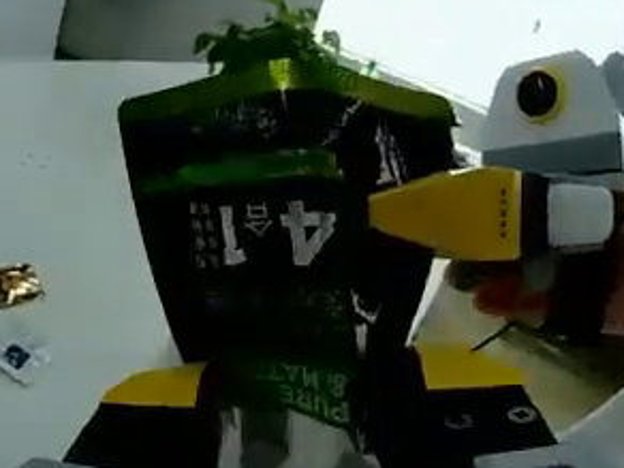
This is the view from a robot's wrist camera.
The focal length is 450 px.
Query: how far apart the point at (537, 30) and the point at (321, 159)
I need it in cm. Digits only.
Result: 248.0
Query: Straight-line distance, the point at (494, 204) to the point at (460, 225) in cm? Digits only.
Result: 1.3
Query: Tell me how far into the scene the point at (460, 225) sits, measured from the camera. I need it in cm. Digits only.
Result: 11.6
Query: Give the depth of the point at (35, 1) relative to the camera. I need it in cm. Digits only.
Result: 227.3
